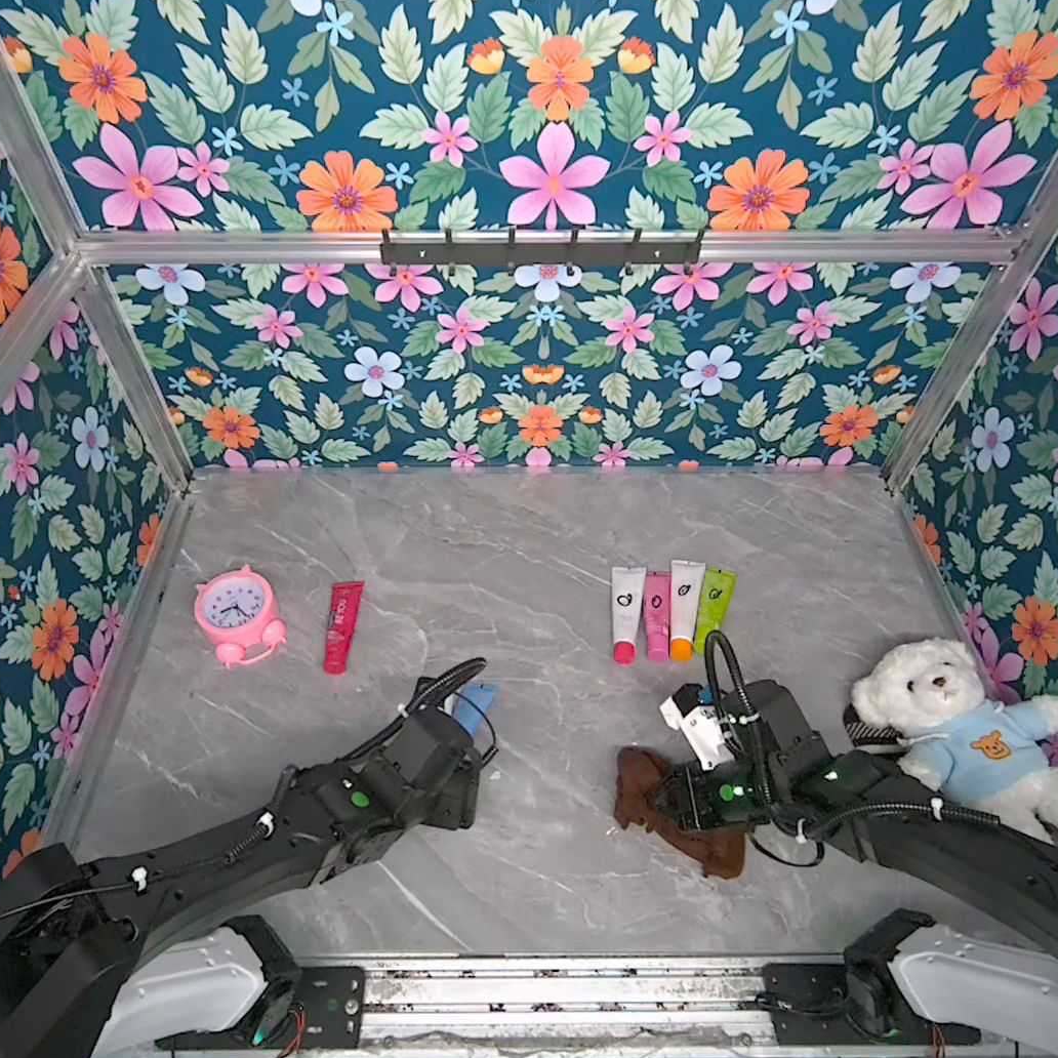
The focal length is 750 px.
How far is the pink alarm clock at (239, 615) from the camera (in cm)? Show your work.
Opposite edges: (202, 634), (276, 596)
Actual span ≈ 10.7 cm
Span in pixels = √((276 - 202)² + (634 - 596)²) = 83 px
Distance from the camera = focal length · actual span / span in pixels = 750 · 10.7 / 83 = 96.7 cm
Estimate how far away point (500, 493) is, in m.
1.196
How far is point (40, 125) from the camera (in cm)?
84.6
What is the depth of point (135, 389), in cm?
110.4
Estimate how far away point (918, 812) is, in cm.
56.0
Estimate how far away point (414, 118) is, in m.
0.839
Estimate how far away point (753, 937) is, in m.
0.800
